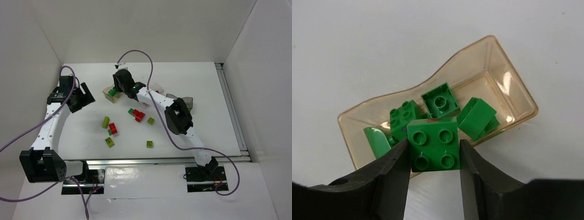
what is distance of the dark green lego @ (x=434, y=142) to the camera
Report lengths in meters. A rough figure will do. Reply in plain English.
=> The camera is 0.13 meters from the dark green lego @ (x=434, y=142).
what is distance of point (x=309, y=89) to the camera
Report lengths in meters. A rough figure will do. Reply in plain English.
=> The camera is 0.28 meters from point (x=309, y=89).
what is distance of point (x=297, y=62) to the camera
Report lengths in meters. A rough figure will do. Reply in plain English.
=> The camera is 0.29 meters from point (x=297, y=62).
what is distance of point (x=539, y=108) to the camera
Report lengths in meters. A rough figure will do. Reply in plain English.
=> The camera is 0.23 meters from point (x=539, y=108).
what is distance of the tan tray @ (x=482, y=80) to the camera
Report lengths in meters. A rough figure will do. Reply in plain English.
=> The camera is 0.24 meters from the tan tray @ (x=482, y=80).
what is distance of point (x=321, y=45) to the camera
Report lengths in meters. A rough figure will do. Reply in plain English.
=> The camera is 0.29 meters from point (x=321, y=45).
